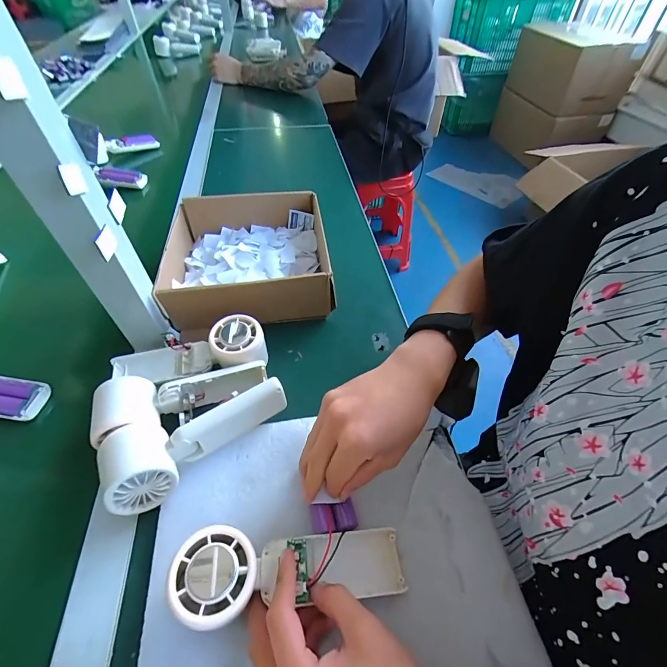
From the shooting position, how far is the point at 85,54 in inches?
52.92

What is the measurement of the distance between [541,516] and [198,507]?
27.1cm

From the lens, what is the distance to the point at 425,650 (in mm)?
233

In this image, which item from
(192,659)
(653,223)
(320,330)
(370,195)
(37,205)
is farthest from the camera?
(370,195)

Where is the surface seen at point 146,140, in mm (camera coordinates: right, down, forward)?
(-427, -440, 788)

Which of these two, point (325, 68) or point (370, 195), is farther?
point (370, 195)

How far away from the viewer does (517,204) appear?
201.2cm

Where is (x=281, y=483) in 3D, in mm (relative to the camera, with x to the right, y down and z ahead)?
(-47, 135, 311)

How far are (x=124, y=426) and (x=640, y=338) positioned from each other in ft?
1.29

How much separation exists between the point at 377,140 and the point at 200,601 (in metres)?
1.33

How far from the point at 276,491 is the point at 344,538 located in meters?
0.07

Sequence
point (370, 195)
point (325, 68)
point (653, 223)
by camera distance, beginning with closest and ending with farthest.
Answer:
point (653, 223)
point (325, 68)
point (370, 195)

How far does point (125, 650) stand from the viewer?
0.25m

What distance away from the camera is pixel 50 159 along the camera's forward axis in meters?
0.25

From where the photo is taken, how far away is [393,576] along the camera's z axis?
260 millimetres

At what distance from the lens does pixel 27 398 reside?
1.201ft

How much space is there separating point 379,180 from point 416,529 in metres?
1.29

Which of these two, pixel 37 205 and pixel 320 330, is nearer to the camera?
pixel 37 205

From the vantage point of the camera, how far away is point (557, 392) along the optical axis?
24.3 centimetres

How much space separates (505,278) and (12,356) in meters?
1.08

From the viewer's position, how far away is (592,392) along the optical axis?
0.761ft

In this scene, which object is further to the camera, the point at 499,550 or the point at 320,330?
the point at 320,330

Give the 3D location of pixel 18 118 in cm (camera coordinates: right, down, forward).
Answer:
(-21.0, -14.3, 23.0)
